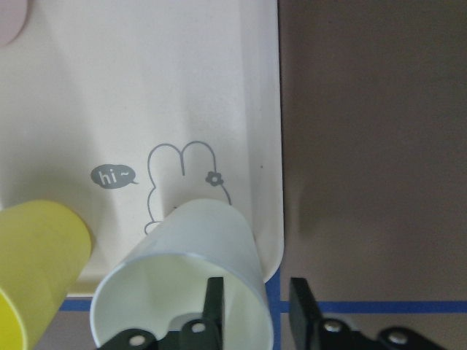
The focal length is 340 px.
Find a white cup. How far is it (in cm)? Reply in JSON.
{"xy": [203, 240], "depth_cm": 15.1}
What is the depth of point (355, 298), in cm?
22.8
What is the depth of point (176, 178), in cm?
20.7
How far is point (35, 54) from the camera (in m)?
0.188
